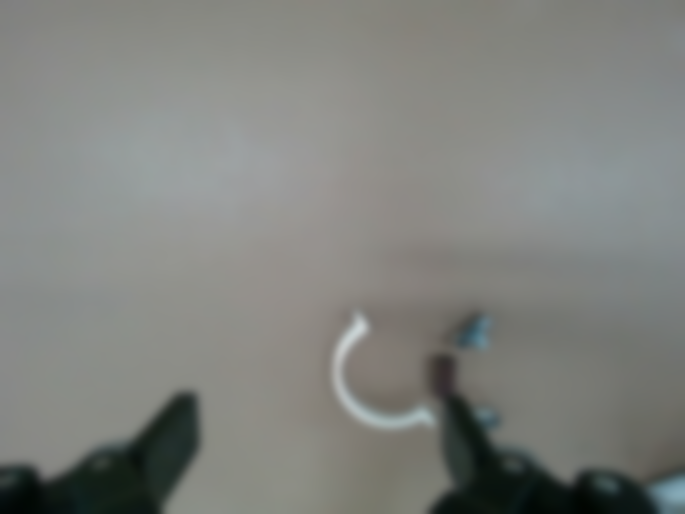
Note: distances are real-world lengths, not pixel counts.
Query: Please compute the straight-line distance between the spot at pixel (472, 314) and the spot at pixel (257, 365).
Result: 0.321m.
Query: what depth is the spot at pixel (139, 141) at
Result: 0.558m.
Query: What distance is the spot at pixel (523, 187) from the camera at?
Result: 0.579m.
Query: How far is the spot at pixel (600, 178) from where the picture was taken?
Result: 0.579m.
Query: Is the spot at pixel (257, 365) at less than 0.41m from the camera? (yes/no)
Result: No.
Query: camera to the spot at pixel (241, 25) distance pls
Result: 0.541m.
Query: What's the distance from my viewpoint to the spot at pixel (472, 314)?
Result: 0.601m.
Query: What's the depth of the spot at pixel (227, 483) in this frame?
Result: 0.627m.
